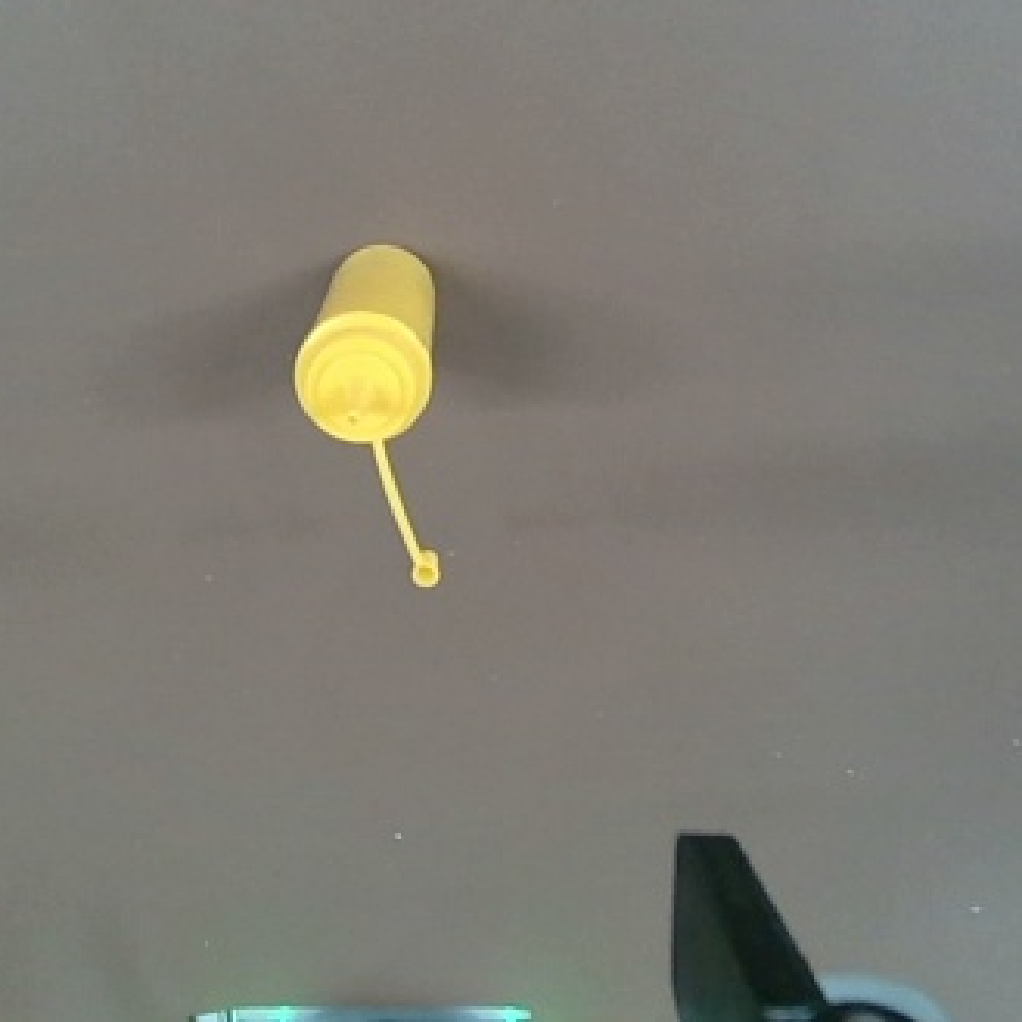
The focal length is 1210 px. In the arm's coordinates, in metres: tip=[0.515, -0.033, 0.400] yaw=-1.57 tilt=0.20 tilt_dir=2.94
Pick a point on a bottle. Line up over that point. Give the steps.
Bottle: at (368, 349)
Spot straight below the gripper: (401, 368)
Gap right in the picture ≈ -0.011 m
Gap up in the picture ≈ 0.006 m
Picture right, in the arm's axes = (cos(yaw), sin(yaw)) = (cos(-1.57), sin(-1.57)) = (0.001, -1.000)
Picture up, in the arm's axes = (-sin(yaw), cos(yaw)) = (1.000, 0.001)
Move = gap right × picture right + gap up × picture up = -0.011 × (0.001, -1.000) + 0.006 × (1.000, 0.001) = (0.006, 0.011) m
New position = tip + move = (0.515, -0.033) + (0.006, 0.011) = (0.521, -0.022) m
Distance to move = √(0.006² + 0.011²) = 0.013 m
Lined up before moving (within 0.02 m)? 0.013 < 0.02, so yes
